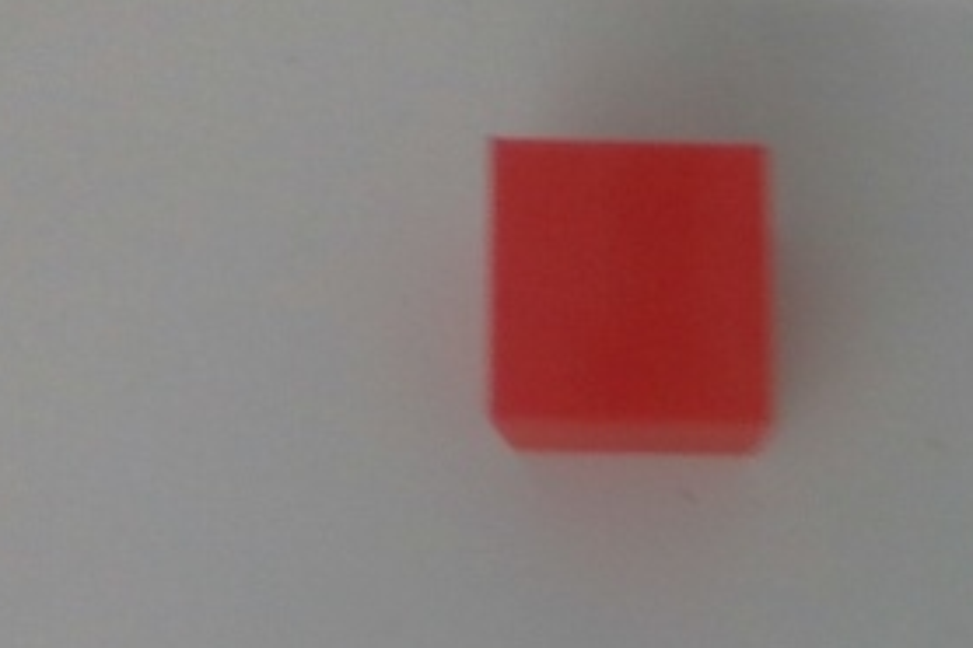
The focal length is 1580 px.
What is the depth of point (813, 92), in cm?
34.6
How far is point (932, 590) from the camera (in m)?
0.327
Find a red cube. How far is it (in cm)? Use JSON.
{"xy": [628, 292], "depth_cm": 27.9}
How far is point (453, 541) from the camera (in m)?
0.325
